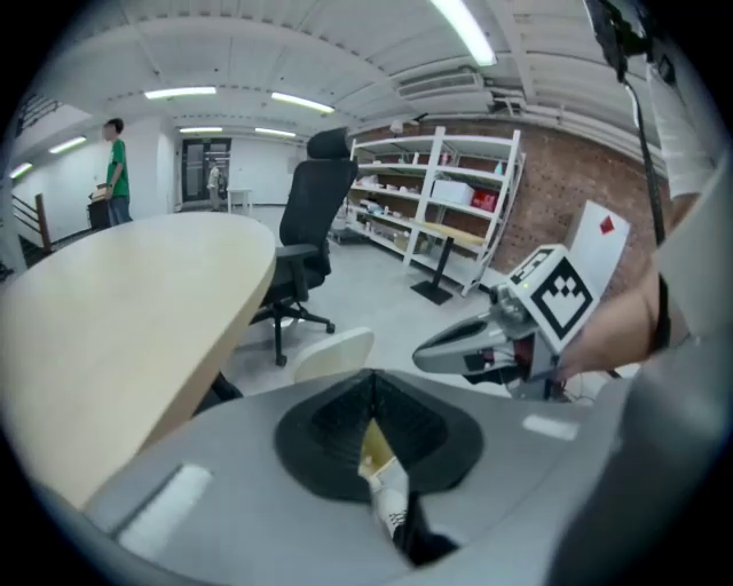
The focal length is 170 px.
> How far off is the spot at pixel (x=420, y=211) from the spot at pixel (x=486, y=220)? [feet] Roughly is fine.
3 feet
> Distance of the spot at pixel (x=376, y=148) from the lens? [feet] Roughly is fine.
9 feet
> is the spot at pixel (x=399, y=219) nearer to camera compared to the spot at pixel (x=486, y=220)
no
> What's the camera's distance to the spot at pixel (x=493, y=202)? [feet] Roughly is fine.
5 feet
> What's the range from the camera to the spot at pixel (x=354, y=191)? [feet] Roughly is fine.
12 feet
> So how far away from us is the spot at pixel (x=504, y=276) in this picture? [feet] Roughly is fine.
7 feet
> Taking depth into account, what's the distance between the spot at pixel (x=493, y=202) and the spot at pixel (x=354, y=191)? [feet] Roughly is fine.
10 feet
